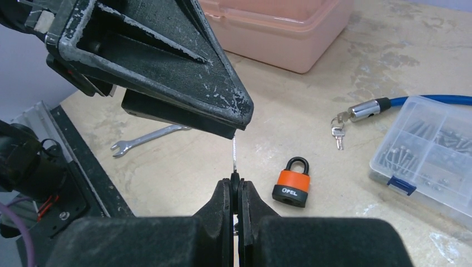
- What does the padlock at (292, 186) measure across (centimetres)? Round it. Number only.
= 4
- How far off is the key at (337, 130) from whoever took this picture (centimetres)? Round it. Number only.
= 38
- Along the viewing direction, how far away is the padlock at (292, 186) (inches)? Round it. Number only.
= 13
